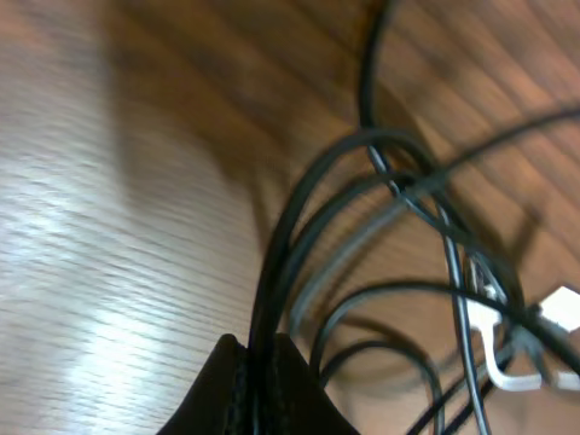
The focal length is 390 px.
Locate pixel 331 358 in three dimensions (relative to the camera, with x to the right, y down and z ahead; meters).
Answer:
(0.017, 0.058, 0.163)

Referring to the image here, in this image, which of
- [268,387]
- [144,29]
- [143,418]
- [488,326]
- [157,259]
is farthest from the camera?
[488,326]

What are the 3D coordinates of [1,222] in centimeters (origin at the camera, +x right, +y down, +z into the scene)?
(-8.2, 0.2, 10.4)

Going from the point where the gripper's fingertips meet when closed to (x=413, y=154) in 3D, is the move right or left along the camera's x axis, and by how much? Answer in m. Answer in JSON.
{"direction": "right", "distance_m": 0.050}

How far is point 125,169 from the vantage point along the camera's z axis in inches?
4.30

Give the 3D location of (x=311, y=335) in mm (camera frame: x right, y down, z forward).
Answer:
(8, 46, 154)

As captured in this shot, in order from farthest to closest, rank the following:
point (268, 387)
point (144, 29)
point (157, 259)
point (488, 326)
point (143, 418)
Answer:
1. point (488, 326)
2. point (143, 418)
3. point (157, 259)
4. point (144, 29)
5. point (268, 387)

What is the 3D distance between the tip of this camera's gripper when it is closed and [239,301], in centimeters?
4.6

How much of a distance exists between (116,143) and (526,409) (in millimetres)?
244

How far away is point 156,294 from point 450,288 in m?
0.116

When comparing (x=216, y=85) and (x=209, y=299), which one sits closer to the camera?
(x=216, y=85)

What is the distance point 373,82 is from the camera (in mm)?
122

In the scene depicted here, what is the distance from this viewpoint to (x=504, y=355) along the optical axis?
195mm

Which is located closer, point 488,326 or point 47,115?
point 47,115

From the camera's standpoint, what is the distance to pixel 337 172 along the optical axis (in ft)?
0.422

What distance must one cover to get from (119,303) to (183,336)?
2.6 cm

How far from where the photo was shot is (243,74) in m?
0.109

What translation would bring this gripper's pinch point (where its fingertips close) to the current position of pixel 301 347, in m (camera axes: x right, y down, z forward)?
(0.014, 0.017, 0.059)

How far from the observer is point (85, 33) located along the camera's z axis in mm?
93

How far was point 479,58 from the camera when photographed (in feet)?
0.425

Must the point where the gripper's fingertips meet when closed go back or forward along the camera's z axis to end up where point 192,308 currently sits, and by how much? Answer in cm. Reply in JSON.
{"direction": "forward", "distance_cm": 4.0}

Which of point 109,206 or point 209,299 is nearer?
point 109,206

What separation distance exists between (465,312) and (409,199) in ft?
0.213

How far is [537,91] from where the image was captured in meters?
0.141

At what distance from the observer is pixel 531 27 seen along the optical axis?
13.1 centimetres

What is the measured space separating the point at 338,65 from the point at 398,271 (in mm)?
80
